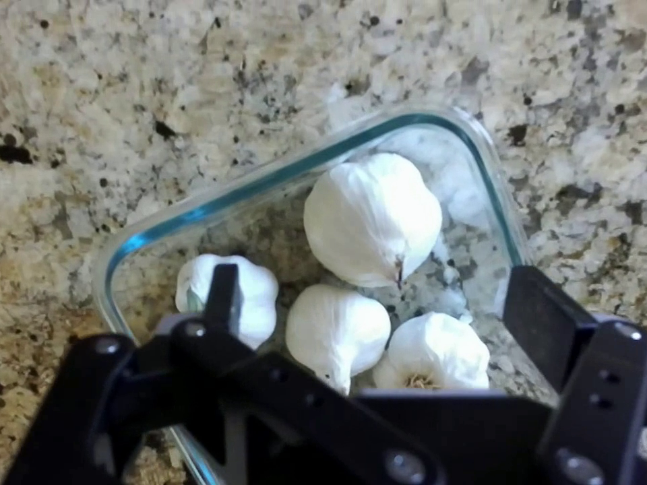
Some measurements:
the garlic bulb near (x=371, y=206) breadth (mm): 58
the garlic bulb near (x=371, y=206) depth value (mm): 203
